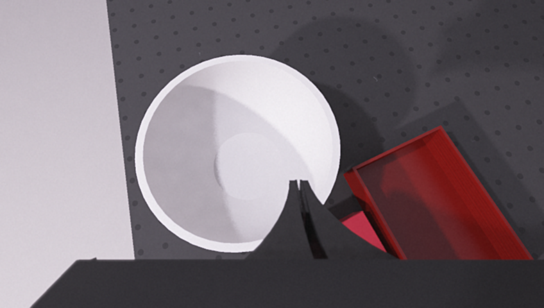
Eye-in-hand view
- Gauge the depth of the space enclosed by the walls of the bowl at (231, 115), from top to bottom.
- 6.2 centimeters
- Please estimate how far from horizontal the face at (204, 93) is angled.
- 77°
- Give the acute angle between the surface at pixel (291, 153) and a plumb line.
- 50°
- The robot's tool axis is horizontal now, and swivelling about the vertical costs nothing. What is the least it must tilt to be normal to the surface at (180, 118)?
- 18°
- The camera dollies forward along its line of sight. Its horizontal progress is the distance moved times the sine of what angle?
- 15°
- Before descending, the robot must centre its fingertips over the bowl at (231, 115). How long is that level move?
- 5.0 centimeters
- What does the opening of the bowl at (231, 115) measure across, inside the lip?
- 12.0 centimeters
